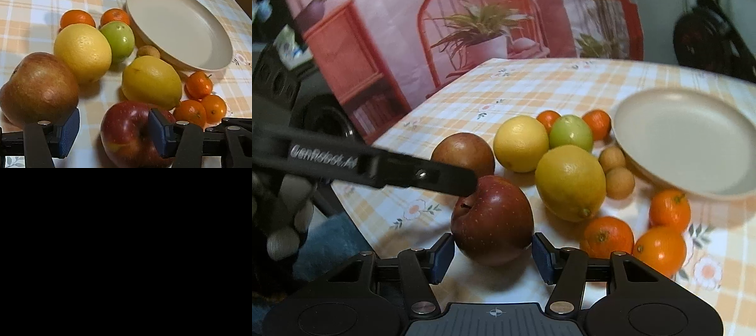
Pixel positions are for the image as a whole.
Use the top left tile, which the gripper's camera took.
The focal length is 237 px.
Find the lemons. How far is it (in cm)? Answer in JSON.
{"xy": [83, 51], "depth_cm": 20.7}
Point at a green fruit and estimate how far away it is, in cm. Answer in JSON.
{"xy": [118, 37], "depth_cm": 24.8}
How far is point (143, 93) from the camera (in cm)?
21.9
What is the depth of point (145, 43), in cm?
29.4
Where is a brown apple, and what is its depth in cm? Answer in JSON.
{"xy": [39, 89], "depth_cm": 15.7}
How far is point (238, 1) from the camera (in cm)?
86.2
